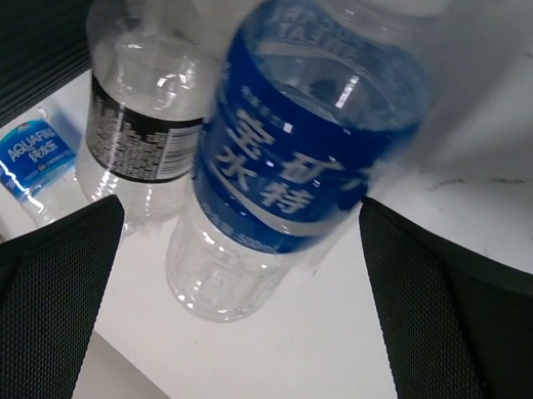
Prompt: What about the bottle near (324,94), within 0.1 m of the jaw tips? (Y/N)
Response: Y

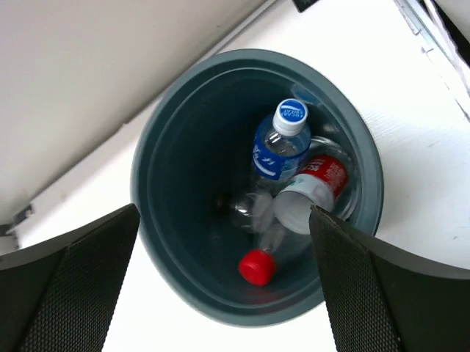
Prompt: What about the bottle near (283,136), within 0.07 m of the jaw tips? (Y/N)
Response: N

